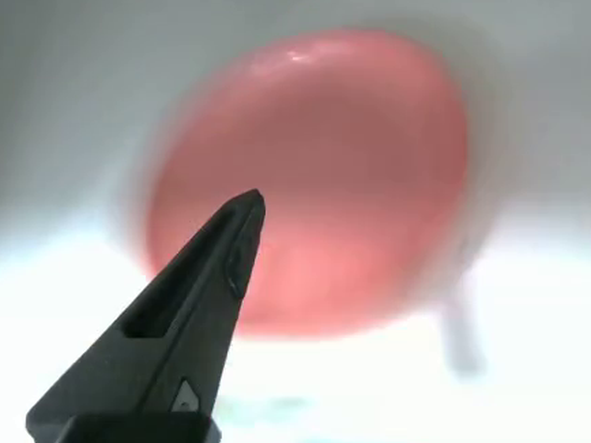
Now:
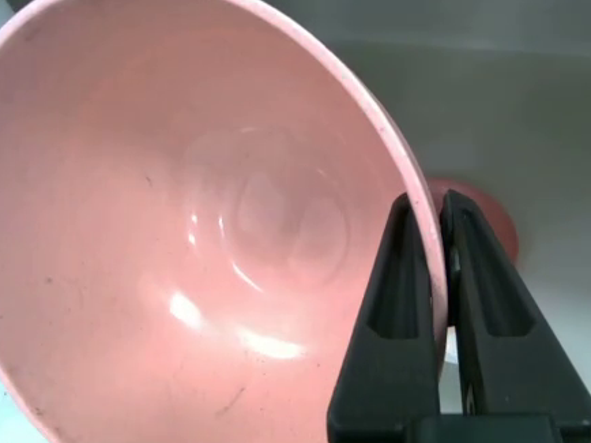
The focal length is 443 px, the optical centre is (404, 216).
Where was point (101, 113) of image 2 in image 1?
out of view
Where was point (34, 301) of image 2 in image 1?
out of view
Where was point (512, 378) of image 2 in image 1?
on the gripper
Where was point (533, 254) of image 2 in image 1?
[495, 173]
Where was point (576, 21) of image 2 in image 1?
out of view
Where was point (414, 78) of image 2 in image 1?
out of view
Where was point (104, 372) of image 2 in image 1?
out of view
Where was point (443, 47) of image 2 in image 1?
out of view
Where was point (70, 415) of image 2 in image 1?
out of view
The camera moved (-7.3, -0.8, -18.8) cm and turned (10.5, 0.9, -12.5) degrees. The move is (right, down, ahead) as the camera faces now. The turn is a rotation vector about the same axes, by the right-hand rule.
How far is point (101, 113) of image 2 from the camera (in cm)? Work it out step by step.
Match in image 1: out of view, so can't triangulate
Depth ≈ 13.7 cm
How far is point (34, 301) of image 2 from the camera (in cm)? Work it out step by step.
Match in image 1: out of view, so can't triangulate
Depth ≈ 13.7 cm
